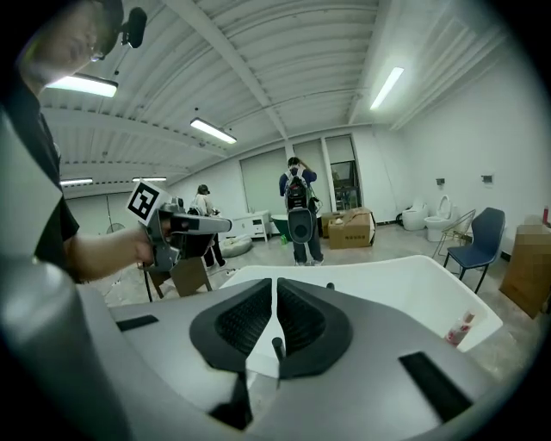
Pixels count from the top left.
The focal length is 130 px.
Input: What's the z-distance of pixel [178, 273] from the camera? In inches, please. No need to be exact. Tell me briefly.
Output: In this image, the depth of pixel [178, 273] is roughly 47 inches.
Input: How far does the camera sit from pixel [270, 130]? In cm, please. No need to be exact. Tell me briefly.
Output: From the viewpoint of this photo, pixel [270, 130] is 297 centimeters away.
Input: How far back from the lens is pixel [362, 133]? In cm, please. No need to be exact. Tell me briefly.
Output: Relative to the camera, pixel [362, 133] sits at a depth of 270 centimeters.
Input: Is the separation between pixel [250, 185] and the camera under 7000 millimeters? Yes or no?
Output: Yes
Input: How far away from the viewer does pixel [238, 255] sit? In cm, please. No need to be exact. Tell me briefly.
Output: Pixel [238, 255] lies at roughly 302 centimeters from the camera.
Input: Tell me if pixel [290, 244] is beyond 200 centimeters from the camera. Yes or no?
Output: Yes
